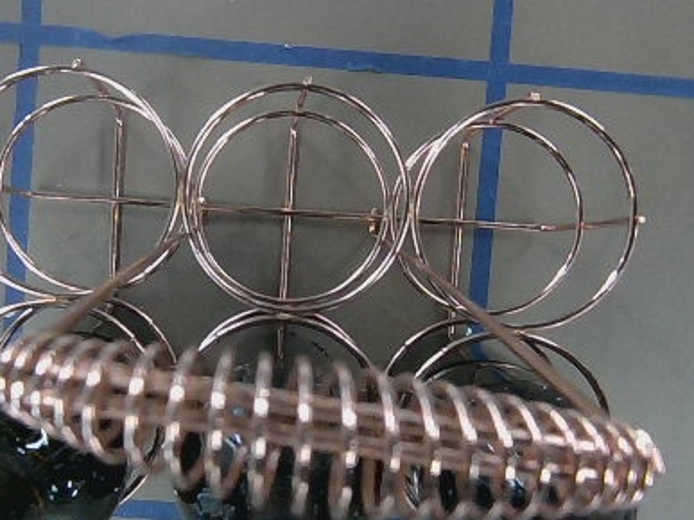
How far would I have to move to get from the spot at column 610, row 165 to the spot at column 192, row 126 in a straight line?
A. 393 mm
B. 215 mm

B

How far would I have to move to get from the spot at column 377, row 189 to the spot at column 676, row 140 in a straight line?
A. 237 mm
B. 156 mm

B

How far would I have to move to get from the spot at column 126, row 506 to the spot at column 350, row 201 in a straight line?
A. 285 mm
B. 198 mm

B

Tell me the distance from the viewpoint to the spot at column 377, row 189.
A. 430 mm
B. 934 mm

A

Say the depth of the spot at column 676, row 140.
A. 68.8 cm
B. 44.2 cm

B

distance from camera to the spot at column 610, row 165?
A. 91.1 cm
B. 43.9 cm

B

